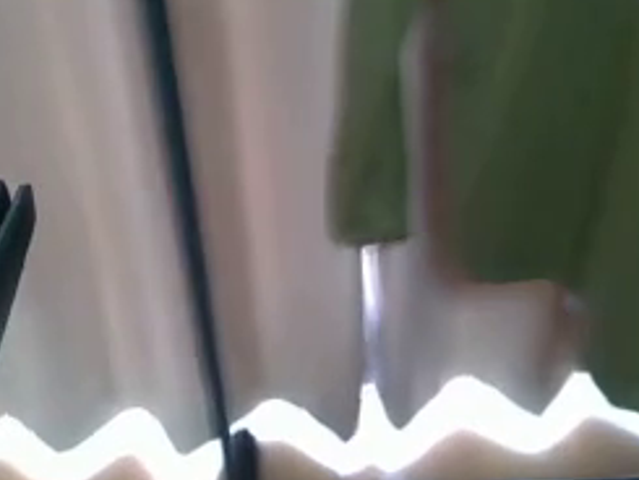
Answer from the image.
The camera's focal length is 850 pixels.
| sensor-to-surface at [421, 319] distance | 1.005 m. |
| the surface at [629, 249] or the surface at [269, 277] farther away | The surface at [269, 277]. |
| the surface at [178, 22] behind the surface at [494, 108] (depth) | 0.115 m. |
